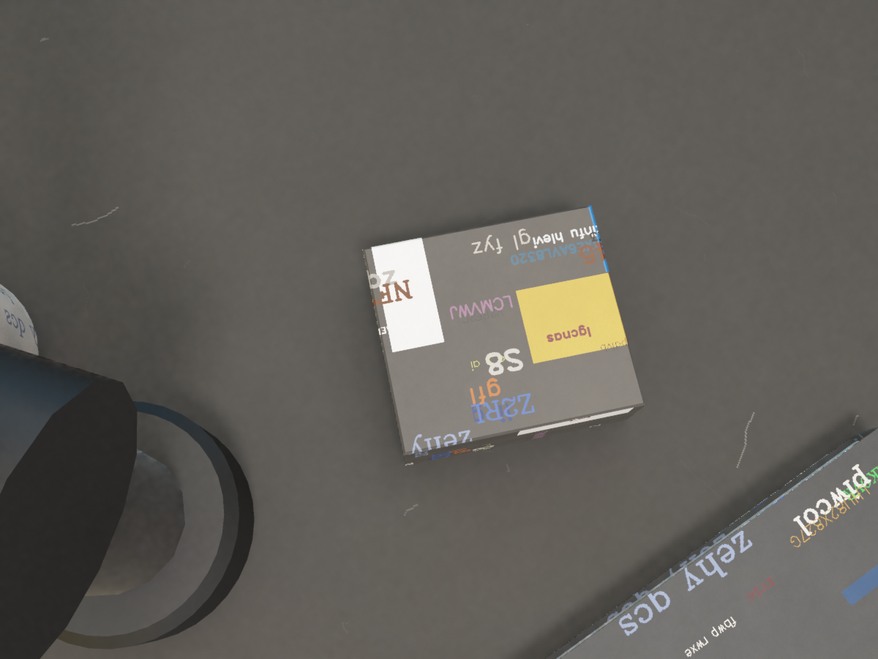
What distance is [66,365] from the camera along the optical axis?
176mm

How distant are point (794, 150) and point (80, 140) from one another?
0.29 metres

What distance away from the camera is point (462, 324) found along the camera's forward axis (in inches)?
12.21

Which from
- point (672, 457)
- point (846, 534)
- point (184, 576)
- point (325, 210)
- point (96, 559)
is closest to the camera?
point (96, 559)

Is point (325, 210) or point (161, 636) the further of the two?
point (325, 210)

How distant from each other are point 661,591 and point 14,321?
0.24m

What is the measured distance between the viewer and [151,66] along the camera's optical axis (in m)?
0.37

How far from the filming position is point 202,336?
33.9 centimetres

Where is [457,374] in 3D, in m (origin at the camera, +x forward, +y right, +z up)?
(0.306, 0.006, -0.015)

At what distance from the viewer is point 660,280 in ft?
1.14

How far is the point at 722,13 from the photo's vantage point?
38.0cm

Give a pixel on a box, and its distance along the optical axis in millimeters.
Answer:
(501, 334), 309 millimeters

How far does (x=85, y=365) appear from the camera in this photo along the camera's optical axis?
13.21 inches

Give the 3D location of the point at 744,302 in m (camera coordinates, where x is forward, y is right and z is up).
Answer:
(0.346, 0.117, 0.010)

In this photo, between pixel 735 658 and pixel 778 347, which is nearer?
pixel 735 658

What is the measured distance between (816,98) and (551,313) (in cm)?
15.7

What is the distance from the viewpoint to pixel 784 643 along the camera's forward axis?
0.964 feet

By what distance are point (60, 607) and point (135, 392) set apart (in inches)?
6.33
